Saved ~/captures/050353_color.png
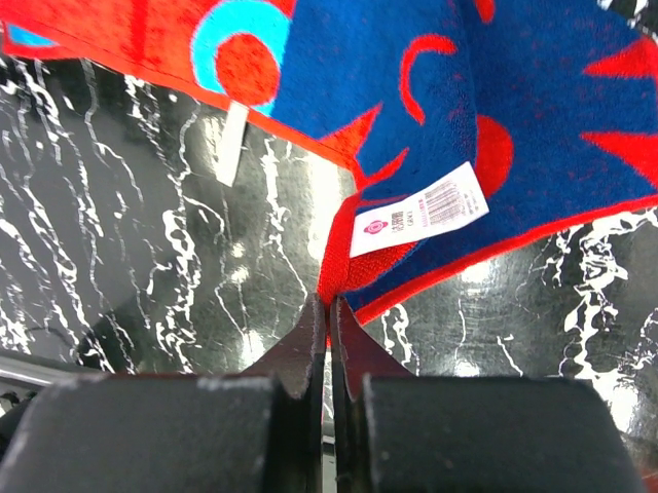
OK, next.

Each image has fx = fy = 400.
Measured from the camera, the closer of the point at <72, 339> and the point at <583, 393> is the point at <583, 393>.
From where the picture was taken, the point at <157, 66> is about 27.5 cm away.
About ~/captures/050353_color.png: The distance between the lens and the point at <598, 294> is 24.5 cm.
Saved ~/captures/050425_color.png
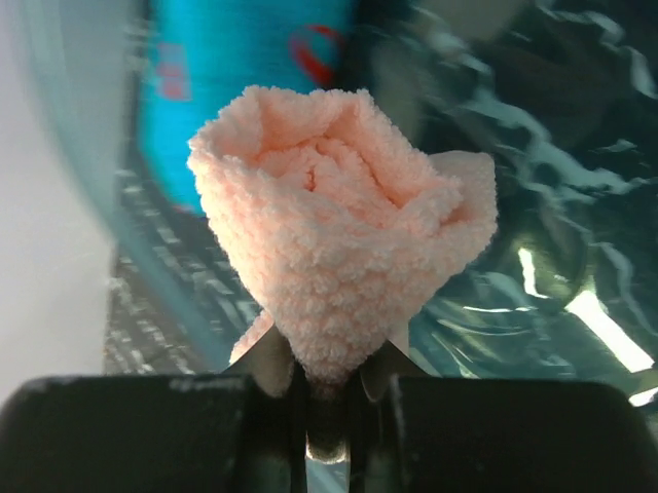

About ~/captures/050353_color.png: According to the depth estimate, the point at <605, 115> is 20.5 cm from the camera.
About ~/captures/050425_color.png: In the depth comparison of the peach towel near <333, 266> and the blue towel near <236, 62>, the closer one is the peach towel.
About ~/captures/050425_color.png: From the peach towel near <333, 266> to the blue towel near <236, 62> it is 10.9 cm.
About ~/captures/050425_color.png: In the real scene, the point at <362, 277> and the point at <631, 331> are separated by 14.3 cm, point to point.
